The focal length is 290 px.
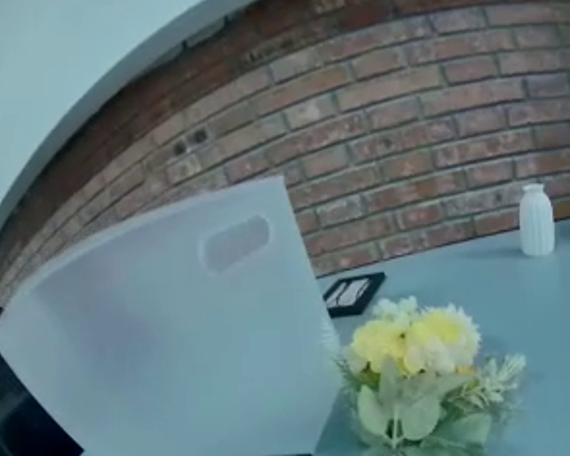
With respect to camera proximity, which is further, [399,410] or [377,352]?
[377,352]

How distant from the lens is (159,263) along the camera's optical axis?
0.564 feet

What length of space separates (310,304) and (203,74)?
2.242 ft

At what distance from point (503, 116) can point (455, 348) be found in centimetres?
58.5

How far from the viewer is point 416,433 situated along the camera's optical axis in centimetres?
14.6

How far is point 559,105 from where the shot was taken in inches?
18.02

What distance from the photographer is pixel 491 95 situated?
519 mm

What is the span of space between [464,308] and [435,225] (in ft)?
1.03

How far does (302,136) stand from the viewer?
2.276 ft

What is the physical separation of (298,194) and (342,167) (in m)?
0.12

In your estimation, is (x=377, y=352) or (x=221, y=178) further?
(x=221, y=178)

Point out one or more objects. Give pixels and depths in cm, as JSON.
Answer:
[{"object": "flowers", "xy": [416, 352], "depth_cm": 18.7}]

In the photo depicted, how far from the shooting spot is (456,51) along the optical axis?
532mm

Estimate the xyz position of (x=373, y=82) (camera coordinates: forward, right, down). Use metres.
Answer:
(0.612, 0.168, -0.323)

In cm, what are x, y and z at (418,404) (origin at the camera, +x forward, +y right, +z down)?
(15.5, 8.3, 11.8)

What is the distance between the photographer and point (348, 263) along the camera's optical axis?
28.03 inches

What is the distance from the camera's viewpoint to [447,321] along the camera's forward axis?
20.1 centimetres

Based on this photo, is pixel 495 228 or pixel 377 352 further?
pixel 495 228
